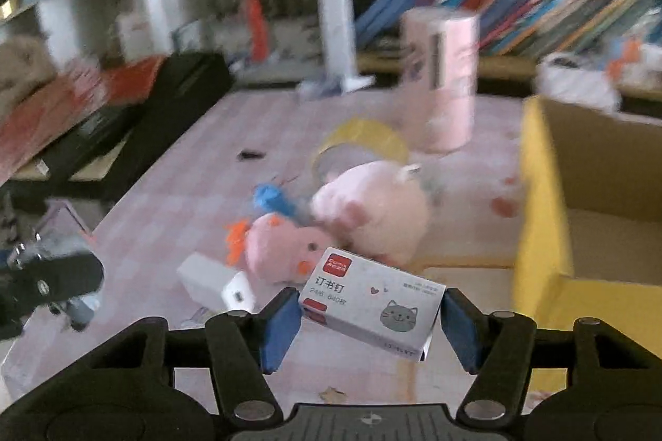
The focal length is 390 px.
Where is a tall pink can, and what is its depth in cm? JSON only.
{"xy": [441, 78], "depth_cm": 40.9}
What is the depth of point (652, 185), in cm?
32.4
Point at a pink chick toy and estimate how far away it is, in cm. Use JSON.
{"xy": [278, 246], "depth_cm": 29.6}
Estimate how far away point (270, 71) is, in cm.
72.9
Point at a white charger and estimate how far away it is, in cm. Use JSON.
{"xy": [218, 280], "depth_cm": 26.7}
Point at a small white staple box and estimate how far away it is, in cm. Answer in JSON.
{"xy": [370, 304], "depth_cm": 13.3}
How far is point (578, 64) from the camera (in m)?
0.577
